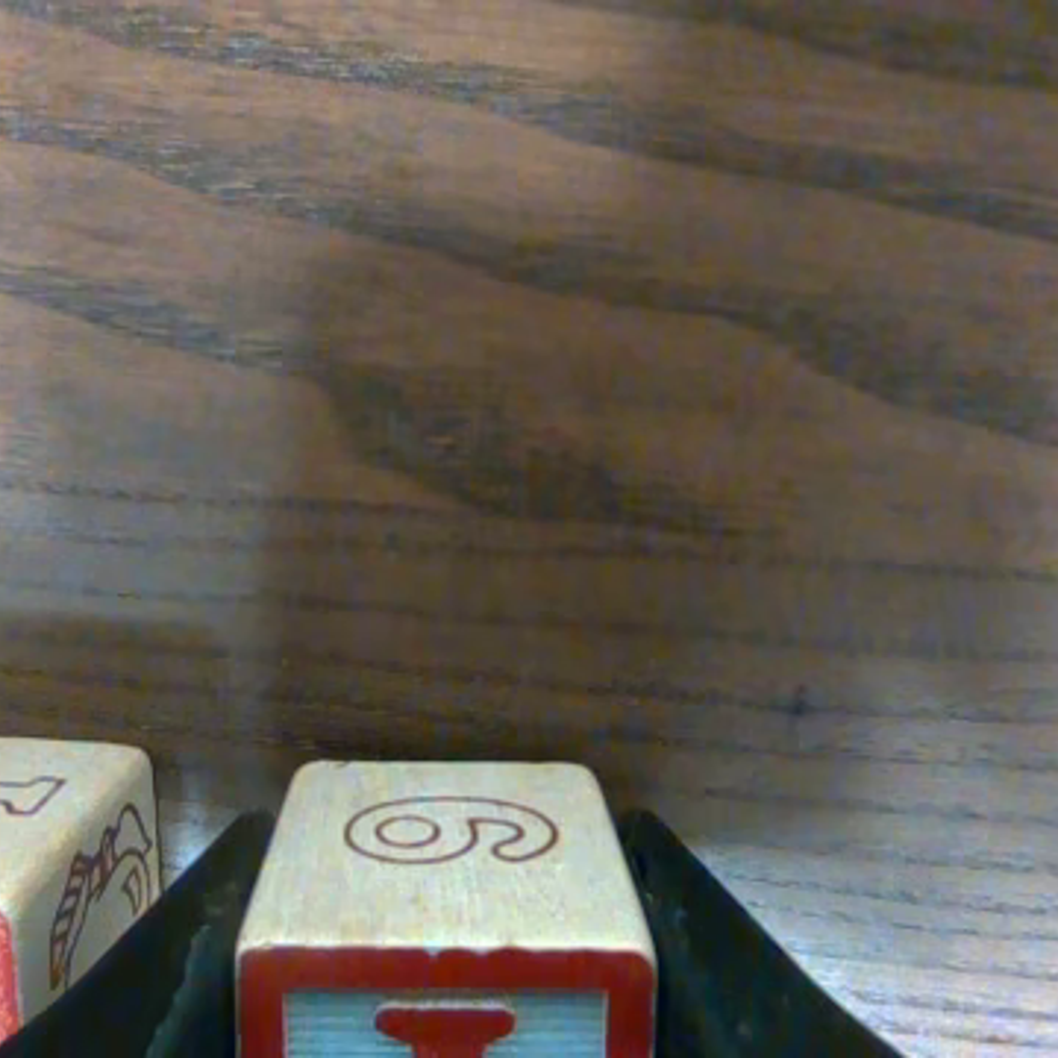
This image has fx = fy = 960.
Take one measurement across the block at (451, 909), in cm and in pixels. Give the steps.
Actual size: about 3.0 cm
Edge pixels: (248, 909), (639, 909)
Size in the image = 639 - 248 = 391 px
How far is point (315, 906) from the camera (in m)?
0.071
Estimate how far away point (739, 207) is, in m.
0.087
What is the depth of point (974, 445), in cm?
8.9
